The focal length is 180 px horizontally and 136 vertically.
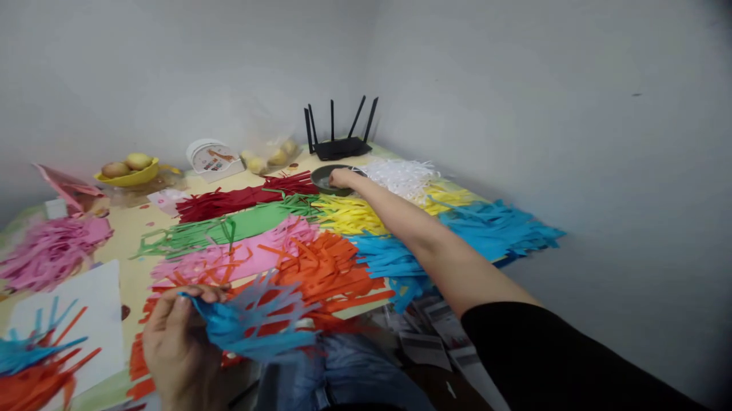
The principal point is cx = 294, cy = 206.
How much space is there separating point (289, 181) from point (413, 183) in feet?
1.213

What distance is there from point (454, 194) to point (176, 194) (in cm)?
84.8

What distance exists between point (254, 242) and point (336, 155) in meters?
0.545

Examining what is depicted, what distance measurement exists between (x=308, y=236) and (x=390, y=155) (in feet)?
1.837

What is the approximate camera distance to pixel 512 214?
0.445 meters

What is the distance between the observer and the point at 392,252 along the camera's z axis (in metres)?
0.394

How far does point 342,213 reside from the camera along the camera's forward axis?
465 mm

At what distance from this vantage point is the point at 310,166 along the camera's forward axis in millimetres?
703

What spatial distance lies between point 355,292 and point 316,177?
452 mm

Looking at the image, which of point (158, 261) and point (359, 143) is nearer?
point (158, 261)

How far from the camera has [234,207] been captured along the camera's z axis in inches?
22.21

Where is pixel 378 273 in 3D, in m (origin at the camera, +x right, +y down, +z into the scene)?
(0.171, 0.179, 0.369)

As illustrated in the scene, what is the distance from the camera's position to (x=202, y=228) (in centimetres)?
51.1

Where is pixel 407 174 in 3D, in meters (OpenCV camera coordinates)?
(0.331, -0.125, 0.529)

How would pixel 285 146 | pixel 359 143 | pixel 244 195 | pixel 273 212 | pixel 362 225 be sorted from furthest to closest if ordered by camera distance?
1. pixel 359 143
2. pixel 285 146
3. pixel 244 195
4. pixel 273 212
5. pixel 362 225

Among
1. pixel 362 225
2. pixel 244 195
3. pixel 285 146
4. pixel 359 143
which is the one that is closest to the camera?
pixel 362 225

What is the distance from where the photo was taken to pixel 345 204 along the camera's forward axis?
0.493 m

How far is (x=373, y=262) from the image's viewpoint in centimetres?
39.0

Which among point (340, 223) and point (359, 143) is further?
point (359, 143)

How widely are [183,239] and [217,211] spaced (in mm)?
133

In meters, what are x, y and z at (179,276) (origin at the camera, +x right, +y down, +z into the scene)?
(-0.249, 0.202, 0.394)

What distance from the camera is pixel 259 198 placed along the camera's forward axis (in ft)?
1.953
